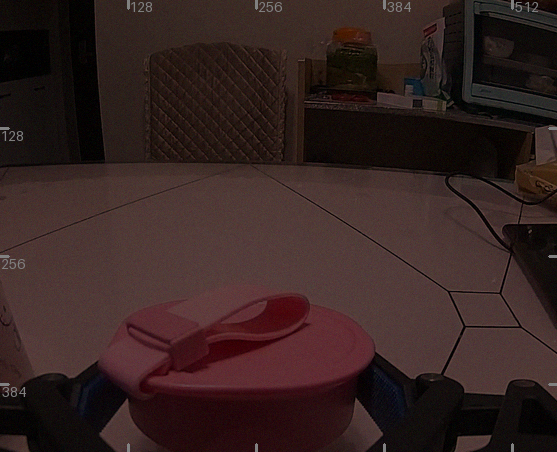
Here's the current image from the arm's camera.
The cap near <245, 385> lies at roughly 9.7 centimeters from the camera.
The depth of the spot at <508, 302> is 26.5 centimeters.
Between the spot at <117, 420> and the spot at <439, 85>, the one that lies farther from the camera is the spot at <439, 85>.
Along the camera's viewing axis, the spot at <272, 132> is 117.9 centimeters out.
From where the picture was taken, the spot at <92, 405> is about 9.6 centimeters away.
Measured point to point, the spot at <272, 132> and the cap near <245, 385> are 112.2 centimeters apart.
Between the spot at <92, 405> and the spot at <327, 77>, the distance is 115.7 centimeters.
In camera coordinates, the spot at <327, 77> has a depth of 114.0 centimeters.
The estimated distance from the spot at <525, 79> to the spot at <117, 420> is 114.9 centimeters.
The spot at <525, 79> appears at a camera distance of 92.7 centimeters.
